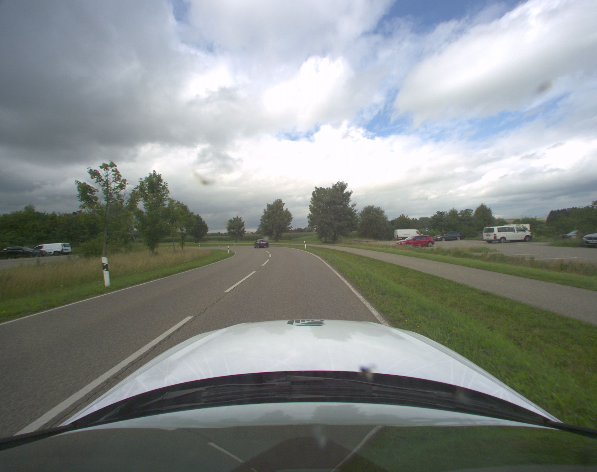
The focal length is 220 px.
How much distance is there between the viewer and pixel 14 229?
35.8 metres

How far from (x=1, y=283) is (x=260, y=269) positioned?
8193mm

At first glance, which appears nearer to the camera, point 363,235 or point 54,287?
point 54,287

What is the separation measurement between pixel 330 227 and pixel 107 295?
3420cm

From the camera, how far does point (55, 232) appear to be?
38169 millimetres

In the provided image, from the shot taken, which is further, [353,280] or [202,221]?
[202,221]

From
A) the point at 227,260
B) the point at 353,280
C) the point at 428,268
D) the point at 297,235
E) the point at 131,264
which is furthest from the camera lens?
the point at 297,235

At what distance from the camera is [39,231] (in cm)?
3792

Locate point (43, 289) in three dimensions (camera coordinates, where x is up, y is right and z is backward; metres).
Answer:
(-1.92, -9.13, -7.88)

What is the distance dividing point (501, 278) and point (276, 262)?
1038cm

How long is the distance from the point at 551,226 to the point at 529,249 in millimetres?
10839

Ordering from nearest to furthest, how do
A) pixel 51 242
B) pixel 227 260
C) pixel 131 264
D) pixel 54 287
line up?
pixel 54 287 → pixel 131 264 → pixel 227 260 → pixel 51 242

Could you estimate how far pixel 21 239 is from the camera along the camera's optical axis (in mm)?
35215

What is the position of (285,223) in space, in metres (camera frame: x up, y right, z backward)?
(2.79, -4.40, -56.94)

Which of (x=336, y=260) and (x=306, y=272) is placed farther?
(x=336, y=260)

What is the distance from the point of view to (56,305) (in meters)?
5.49

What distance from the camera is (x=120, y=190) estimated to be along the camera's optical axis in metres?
15.5

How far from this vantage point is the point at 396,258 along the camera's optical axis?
49.2ft

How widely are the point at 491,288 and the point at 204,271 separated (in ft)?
37.3

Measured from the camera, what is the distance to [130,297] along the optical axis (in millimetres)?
6039

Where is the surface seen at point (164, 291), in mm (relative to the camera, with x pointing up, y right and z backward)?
(-1652, -4031, -6534)

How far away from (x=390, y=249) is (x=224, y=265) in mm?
15294

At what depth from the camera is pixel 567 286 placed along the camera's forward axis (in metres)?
6.51
